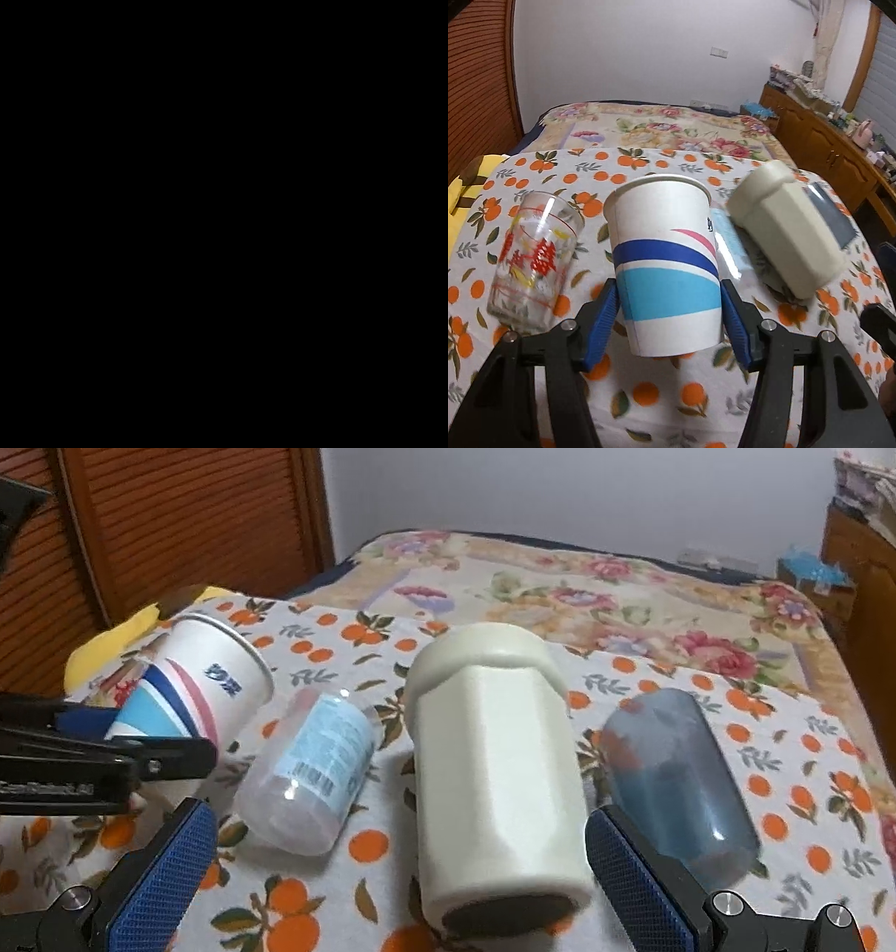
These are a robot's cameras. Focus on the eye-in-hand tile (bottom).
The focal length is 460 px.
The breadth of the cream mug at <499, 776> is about seven centimetres.
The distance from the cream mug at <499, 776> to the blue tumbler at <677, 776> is nine centimetres.
